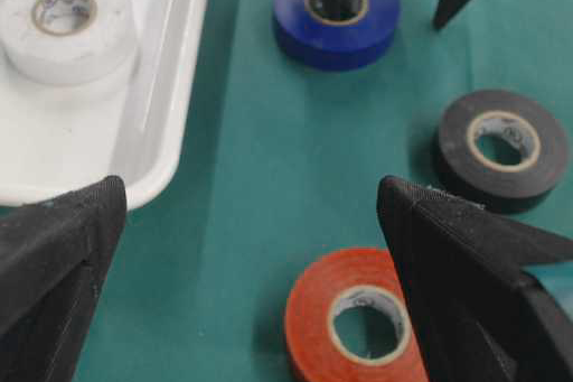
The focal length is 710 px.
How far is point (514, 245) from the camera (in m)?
0.111
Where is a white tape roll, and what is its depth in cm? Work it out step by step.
Pixel: (65, 20)
Edge pixels: (5, 45), (131, 3)
Size in pixels = sqrt((131 - 5)**2 + (45 - 3)**2) = 133 px
Physical size ~ 7.5 cm
Depth = focal length * physical size / size in pixels = 710 * 7.5 / 133 = 40.0 cm
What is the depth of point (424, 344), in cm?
13.6
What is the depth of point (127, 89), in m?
0.406
